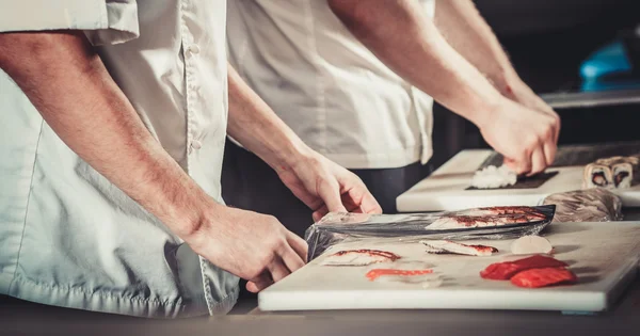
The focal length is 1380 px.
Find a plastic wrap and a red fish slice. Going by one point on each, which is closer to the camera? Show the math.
Plastic wrap: pixel (412, 228), depth ~ 151.3 cm
Red fish slice: pixel (518, 267), depth ~ 129.3 cm
Depths: 129.3 < 151.3
Closer to the camera: red fish slice
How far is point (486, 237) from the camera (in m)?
1.466
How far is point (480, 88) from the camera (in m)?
2.077
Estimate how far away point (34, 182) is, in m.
1.509
